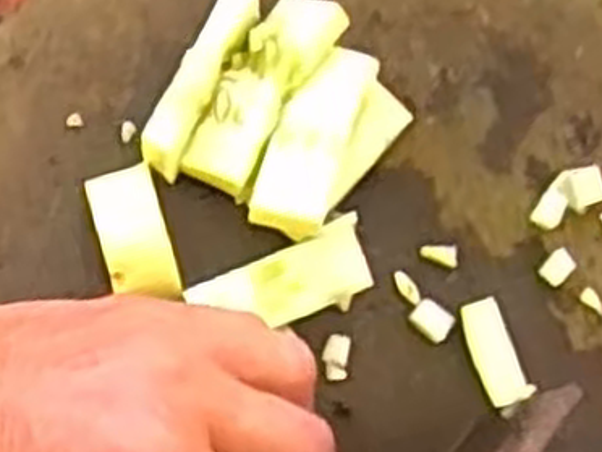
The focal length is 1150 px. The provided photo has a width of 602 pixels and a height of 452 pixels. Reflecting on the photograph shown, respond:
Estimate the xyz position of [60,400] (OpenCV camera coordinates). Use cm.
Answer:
(-6.4, 4.6, 30.0)

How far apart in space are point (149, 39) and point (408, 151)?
0.09 meters

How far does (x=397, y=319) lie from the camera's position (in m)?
0.38

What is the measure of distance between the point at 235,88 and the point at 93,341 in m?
0.10

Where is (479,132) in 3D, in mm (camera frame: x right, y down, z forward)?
(58, -31, 404)

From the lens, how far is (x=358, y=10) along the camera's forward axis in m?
0.40

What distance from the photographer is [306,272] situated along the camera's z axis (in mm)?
368

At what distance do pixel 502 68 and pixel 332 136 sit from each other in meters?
0.07

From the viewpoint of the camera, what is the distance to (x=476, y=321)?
14.94 inches

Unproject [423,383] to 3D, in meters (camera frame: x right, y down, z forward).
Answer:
(0.038, 0.051, 0.381)

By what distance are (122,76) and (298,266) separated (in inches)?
3.36

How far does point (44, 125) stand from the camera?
367 mm

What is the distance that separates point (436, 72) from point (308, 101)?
53 millimetres

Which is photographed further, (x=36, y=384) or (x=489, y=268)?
(x=489, y=268)

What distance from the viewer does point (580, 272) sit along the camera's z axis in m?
0.40

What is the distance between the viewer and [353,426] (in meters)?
0.37

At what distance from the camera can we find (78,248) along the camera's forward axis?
0.36m

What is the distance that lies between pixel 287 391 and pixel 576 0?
187 mm

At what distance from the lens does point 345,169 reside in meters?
0.38
